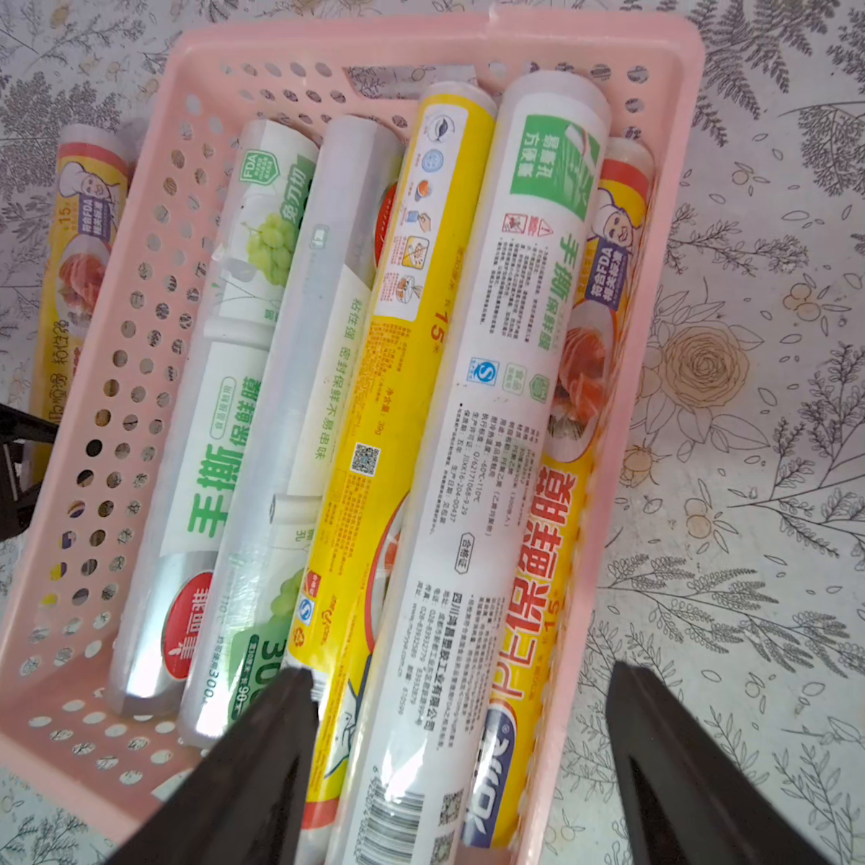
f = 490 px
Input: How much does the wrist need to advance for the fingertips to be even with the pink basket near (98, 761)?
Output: 0.07 m along the approach axis.
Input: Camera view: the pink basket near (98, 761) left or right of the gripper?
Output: Going by the photo, left.
